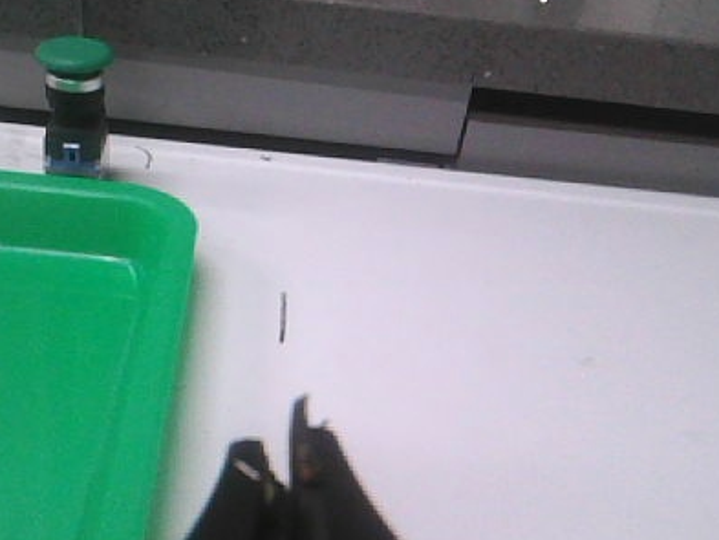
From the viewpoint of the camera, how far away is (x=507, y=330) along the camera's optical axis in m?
0.419

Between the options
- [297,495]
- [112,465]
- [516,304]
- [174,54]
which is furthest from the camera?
[174,54]

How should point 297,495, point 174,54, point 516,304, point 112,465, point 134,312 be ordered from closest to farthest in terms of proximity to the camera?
1. point 297,495
2. point 112,465
3. point 134,312
4. point 516,304
5. point 174,54

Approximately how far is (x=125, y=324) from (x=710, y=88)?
353 millimetres

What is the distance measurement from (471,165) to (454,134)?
0.078 feet

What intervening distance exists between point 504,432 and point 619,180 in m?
0.261

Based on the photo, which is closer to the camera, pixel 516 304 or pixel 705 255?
pixel 516 304

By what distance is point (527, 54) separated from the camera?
1.671 ft

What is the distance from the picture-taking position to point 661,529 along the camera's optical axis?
331 millimetres

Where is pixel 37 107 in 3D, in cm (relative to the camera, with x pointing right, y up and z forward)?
(-19.2, 9.7, 52.3)

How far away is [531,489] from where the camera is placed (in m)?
0.337

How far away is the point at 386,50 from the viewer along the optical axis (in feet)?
1.655

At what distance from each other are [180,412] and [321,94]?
25.1cm

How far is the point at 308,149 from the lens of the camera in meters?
0.551

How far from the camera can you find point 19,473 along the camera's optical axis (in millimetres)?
296

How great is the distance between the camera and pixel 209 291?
40.8cm

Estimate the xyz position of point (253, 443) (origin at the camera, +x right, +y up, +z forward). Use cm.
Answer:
(-1.3, -2.1, 10.7)

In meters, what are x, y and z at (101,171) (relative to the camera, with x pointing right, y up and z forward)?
(-0.133, 0.051, 0.455)

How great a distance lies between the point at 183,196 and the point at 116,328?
0.123 metres

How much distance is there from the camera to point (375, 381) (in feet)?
1.227

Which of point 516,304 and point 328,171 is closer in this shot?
point 516,304

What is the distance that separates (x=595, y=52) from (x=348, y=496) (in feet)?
1.503
